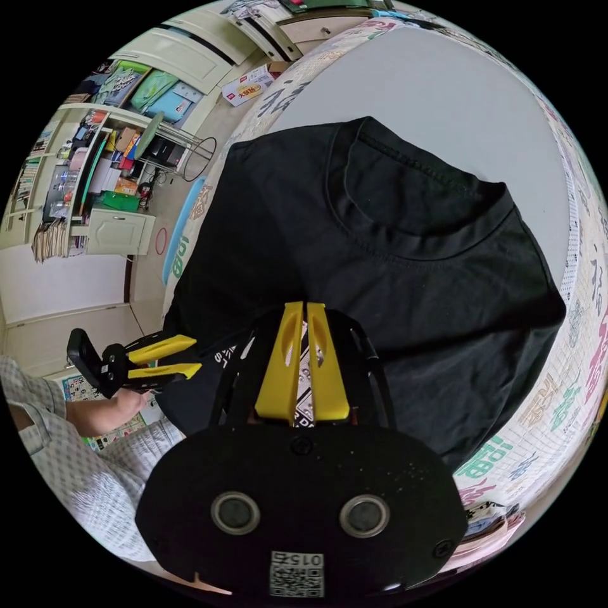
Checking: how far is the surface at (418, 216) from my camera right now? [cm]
Its depth is about 17.6 centimeters.
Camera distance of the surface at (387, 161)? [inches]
That's 7.0 inches.
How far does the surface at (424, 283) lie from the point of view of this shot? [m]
0.186 meters from the camera.
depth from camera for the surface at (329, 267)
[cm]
Roughly 23.3 centimeters.
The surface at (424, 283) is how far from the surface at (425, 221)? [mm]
The distance is about 77 millimeters.
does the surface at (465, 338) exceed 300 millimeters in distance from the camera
No.
